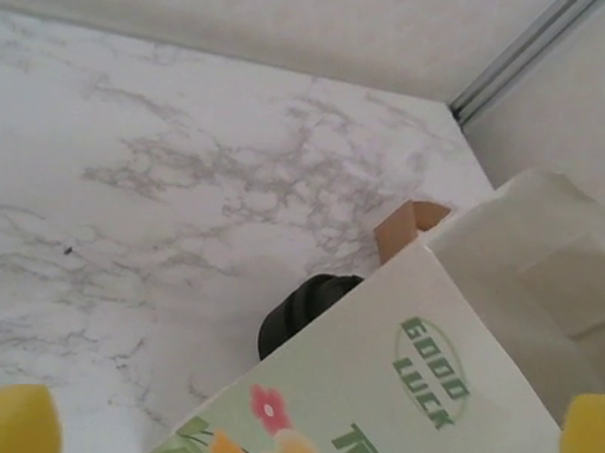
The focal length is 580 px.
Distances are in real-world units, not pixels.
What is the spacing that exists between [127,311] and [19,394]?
1.055ft

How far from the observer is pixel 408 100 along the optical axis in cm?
79.3

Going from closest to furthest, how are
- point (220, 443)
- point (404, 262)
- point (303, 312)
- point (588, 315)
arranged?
point (404, 262)
point (588, 315)
point (220, 443)
point (303, 312)

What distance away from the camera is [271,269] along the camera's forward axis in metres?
0.489

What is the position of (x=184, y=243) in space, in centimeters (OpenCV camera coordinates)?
(-9.3, 1.4, 45.5)

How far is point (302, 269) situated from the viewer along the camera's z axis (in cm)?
50.8

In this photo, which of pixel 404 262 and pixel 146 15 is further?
pixel 146 15

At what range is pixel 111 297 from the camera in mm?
395

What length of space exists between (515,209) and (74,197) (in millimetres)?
315

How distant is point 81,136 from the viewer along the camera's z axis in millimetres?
459

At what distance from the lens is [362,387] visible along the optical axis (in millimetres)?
205

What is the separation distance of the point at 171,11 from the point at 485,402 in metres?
0.522

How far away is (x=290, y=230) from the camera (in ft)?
1.730

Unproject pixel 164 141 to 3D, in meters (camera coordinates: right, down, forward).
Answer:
(-0.120, -0.073, 0.503)

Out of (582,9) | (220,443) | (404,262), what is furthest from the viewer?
(582,9)

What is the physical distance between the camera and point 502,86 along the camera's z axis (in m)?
0.848

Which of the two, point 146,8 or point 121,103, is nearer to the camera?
point 121,103

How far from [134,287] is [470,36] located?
0.576 metres

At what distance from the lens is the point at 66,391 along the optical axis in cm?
34.5

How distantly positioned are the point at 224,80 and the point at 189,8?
0.078m

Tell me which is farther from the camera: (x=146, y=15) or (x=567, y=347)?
(x=146, y=15)

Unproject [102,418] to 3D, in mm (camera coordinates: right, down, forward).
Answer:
(-122, 117, 347)

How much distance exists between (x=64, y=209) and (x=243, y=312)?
0.499 ft
